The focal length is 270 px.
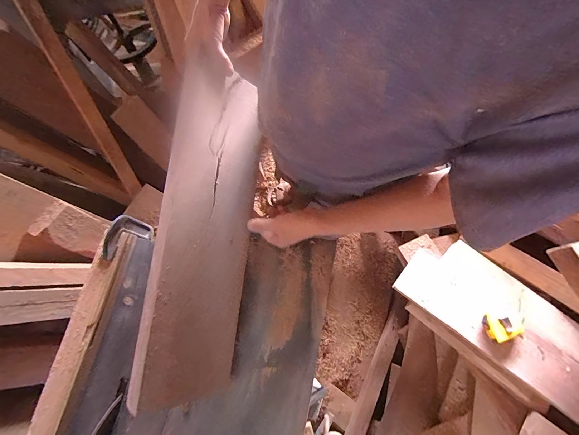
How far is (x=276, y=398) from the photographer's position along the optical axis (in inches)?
21.17

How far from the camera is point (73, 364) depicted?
0.513 meters

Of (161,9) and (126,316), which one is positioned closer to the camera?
(126,316)

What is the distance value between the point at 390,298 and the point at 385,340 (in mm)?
172

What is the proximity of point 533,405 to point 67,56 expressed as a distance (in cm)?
155.9

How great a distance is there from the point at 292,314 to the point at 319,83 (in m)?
0.449

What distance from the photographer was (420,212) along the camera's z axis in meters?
0.384

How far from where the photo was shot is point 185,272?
0.458 metres

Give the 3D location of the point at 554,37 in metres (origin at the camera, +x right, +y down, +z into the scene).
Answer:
(0.128, -0.087, 0.132)

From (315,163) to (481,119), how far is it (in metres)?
0.228

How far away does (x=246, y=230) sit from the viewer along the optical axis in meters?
0.540

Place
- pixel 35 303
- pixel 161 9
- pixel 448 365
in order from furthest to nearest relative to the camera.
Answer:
pixel 448 365 > pixel 161 9 > pixel 35 303

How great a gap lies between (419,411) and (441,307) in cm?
38.9

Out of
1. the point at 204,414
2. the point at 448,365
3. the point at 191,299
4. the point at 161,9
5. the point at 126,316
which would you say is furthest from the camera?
the point at 448,365

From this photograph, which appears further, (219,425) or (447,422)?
(447,422)

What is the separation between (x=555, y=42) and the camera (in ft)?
0.435

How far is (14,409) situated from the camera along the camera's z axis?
2.664 ft

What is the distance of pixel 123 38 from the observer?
1.076 metres

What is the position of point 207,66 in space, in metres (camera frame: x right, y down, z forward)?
(-0.151, -0.275, 0.499)

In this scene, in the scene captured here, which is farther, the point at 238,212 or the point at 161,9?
the point at 161,9

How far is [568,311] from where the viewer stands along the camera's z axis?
0.744m

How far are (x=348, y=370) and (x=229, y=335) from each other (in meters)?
0.811

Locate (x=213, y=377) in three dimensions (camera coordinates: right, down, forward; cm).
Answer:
(-13.7, 28.7, 49.0)
